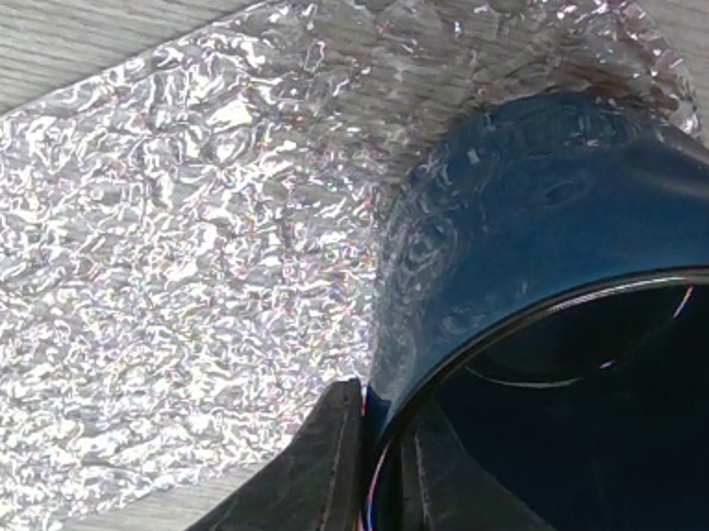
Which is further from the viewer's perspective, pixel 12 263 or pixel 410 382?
pixel 12 263

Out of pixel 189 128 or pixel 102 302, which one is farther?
pixel 102 302

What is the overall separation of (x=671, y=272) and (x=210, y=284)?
0.422ft

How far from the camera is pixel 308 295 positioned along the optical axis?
21.0 cm

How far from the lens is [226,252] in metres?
0.203

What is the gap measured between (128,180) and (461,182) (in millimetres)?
82

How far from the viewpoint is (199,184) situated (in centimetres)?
19.3

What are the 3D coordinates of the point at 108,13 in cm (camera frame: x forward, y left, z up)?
(17.3, 5.1, 5.2)

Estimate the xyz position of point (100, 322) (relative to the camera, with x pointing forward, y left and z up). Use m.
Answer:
(0.214, 0.067, -0.015)

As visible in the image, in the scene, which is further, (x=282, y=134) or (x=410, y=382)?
(x=282, y=134)

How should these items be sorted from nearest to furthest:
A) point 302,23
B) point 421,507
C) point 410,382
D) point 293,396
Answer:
point 421,507 → point 410,382 → point 302,23 → point 293,396

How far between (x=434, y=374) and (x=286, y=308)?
0.104m

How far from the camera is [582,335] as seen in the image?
19.2 cm

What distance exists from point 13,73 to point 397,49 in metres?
0.084

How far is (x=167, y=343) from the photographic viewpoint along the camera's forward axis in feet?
0.714

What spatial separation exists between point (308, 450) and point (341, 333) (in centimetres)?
10.9

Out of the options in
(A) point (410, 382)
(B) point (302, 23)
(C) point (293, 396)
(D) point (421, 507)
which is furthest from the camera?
(C) point (293, 396)

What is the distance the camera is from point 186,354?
8.65 inches

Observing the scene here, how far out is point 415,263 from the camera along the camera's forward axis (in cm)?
14.5

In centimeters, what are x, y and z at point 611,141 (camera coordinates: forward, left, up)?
(14.9, -4.8, 2.3)

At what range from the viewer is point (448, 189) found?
159mm

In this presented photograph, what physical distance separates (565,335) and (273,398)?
8.6 cm

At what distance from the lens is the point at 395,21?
0.569 ft
